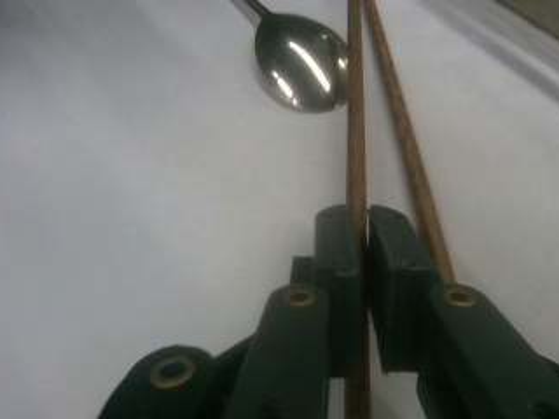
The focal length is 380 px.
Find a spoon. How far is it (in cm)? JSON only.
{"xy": [301, 48], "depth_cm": 15.5}
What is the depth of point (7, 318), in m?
0.114
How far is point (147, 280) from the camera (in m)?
0.119
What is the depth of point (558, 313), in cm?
11.2
